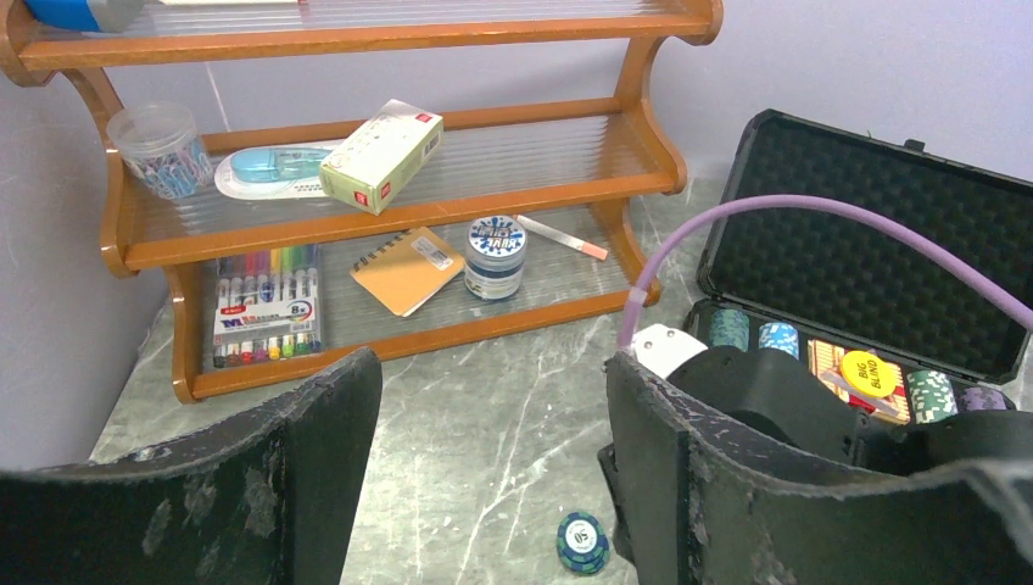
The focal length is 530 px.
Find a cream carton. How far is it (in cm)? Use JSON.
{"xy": [370, 165], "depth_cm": 42.7}
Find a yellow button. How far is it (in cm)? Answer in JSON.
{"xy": [870, 374], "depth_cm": 49.9}
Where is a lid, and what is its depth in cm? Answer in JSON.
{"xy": [802, 265], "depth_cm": 57.2}
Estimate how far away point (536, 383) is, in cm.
54.1
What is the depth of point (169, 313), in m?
0.550
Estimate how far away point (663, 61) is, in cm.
63.8
